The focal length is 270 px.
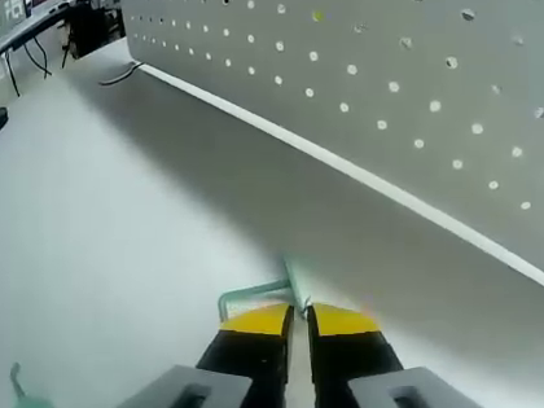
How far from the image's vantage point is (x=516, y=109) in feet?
0.275

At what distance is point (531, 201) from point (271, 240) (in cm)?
15.6

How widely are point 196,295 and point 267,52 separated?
0.156m

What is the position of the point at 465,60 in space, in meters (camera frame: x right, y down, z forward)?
(0.087, -0.064, 0.088)

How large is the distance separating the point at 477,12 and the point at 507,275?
0.535 feet

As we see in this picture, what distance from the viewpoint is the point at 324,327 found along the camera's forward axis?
0.293ft

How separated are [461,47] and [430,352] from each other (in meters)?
0.153

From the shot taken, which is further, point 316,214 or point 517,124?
point 316,214

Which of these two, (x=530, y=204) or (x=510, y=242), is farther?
(x=510, y=242)

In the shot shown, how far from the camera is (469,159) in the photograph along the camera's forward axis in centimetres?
11.9

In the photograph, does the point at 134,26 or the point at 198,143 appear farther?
the point at 134,26

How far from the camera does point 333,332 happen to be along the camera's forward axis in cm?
8.5

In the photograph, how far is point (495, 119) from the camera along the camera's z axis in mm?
95

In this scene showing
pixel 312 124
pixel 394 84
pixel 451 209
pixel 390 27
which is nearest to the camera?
pixel 390 27

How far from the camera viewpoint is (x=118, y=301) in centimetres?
13.1

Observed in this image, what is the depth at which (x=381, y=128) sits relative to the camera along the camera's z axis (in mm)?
147

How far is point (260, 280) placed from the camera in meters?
0.143

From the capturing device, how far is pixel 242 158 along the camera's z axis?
19.8 cm

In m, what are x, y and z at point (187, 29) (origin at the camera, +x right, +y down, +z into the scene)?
(-0.079, -0.151, 0.197)

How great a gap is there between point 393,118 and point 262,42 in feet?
0.326

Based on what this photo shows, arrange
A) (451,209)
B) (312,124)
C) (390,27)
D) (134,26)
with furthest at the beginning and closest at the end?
1. (134,26)
2. (312,124)
3. (451,209)
4. (390,27)

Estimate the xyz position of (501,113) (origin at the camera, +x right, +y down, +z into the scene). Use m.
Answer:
(0.109, -0.041, 0.091)

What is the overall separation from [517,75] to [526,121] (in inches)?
0.92
